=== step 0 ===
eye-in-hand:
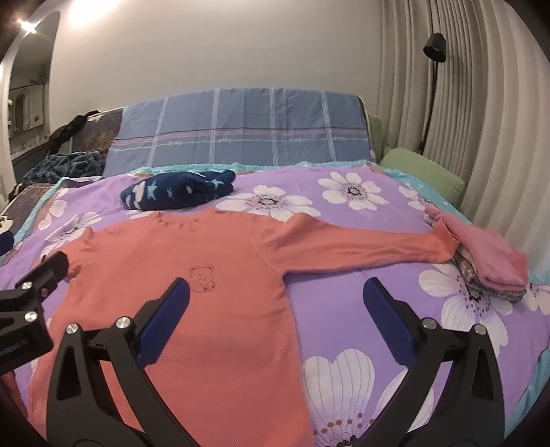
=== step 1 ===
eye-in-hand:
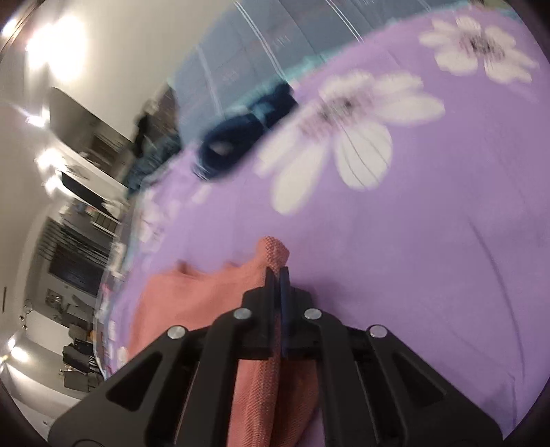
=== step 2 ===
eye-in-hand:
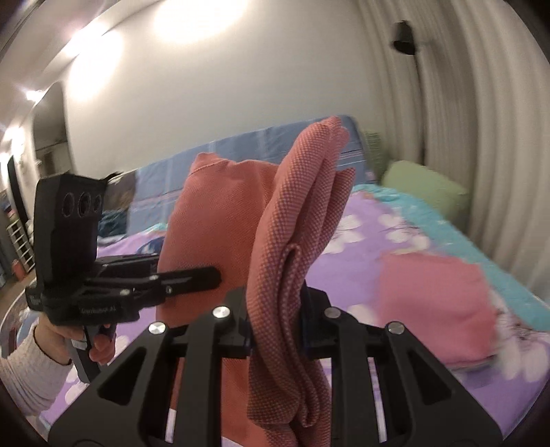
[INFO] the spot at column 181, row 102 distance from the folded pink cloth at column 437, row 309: 169.2 cm
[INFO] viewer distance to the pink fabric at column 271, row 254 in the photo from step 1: 12.9 cm
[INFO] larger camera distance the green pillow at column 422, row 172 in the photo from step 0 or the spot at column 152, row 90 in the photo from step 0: The spot at column 152, row 90 in the photo from step 0
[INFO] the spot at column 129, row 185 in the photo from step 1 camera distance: 111.5 cm
